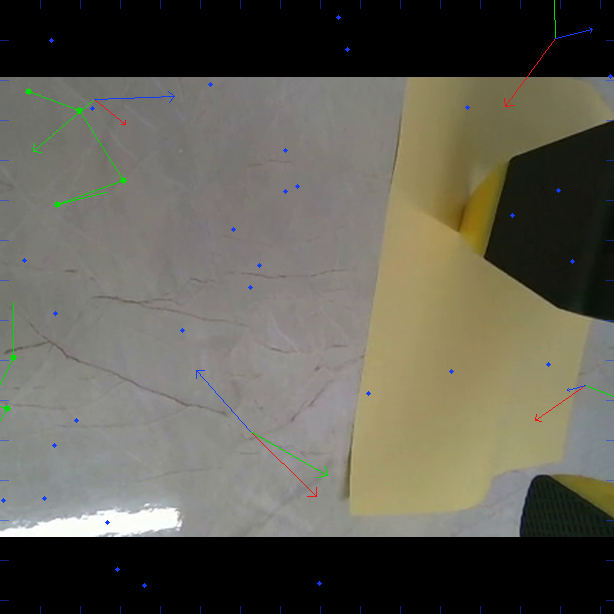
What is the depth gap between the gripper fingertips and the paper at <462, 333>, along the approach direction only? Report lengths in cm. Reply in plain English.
Along the tool axis, the paper at <462, 333> sits beyond the tool tip by 14.2 centimeters.
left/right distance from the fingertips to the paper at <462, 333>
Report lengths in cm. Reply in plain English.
I need to move sideways to line up with the paper at <462, 333>, and the move is 9.6 centimeters right.
